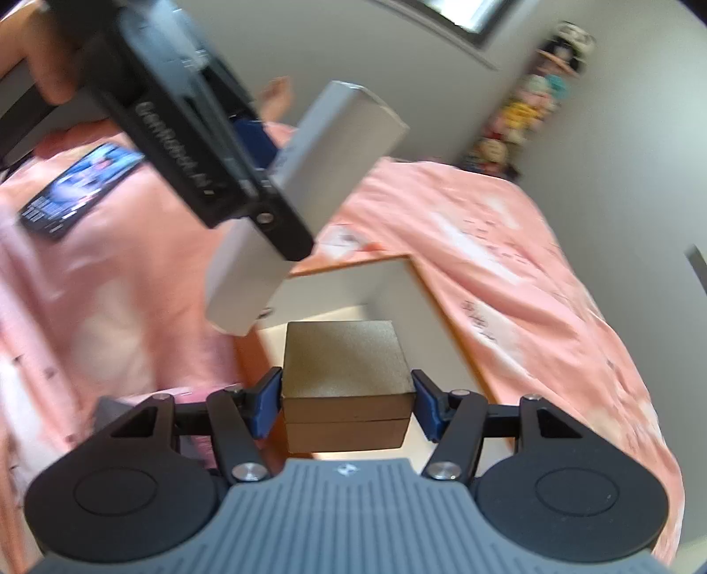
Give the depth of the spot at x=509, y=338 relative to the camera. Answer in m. Approximately 0.476 metres.
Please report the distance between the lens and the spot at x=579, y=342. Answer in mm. Around 462 millimetres.
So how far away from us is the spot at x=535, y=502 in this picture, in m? Maybe 0.044 metres.
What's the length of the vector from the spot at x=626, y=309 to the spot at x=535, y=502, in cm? Just about 199.5 centimetres.
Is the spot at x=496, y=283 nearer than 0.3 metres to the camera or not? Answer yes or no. No.
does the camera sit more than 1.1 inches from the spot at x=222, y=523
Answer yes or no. Yes.
